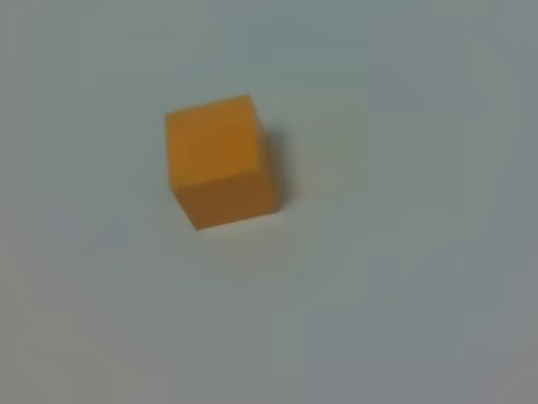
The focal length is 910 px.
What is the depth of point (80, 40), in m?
0.50
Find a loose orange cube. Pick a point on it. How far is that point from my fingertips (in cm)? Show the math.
Where the fingertips would meet: pixel (302, 329), depth ≈ 12.0 cm
Loose orange cube: pixel (221, 162), depth ≈ 38.1 cm
Forward = object depth − fingertip depth = 38.1 − 12.0 = 26.1 cm
Right of the fingertips ≈ -2.4 cm
Down from the fingertips ≈ -0.2 cm
Total distance = √(forward² + right² + down²) = √(26.1² + (-2.4)² + (-0.2)²) = 26.2 cm
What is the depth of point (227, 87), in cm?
46.0
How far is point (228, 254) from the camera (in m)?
0.40
